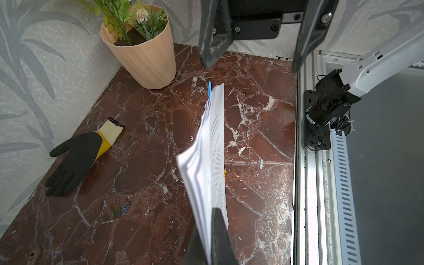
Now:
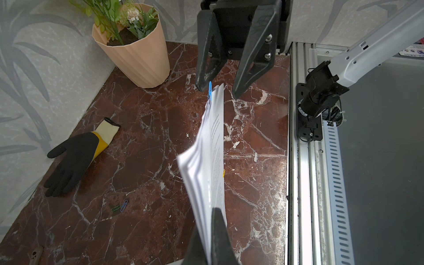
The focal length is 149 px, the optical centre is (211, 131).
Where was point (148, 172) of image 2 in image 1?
[151, 175]
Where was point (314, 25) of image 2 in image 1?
hidden
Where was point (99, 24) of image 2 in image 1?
[108, 24]
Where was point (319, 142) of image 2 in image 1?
[327, 151]
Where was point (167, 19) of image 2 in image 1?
[174, 20]
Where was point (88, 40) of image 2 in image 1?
[95, 39]
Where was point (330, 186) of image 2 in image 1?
[338, 198]
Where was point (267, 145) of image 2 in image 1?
[273, 152]
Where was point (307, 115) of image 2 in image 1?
[315, 123]
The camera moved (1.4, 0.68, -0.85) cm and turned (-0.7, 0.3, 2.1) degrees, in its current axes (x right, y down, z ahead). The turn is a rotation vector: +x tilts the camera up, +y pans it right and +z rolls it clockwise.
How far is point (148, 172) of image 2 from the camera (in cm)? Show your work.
In image 1: (151, 175)
Lens distortion: small
With the camera's turn undone = (151, 175) rotated by (0.7, -0.3, -2.1) degrees = (152, 175)
Disparity in x = 152 - 148 = 4 px, too small to triangulate
Depth by eye ≈ 43.8 cm
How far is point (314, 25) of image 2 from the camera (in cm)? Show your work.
In image 1: hidden, so can't triangulate
Depth by eye ≈ 56.1 cm
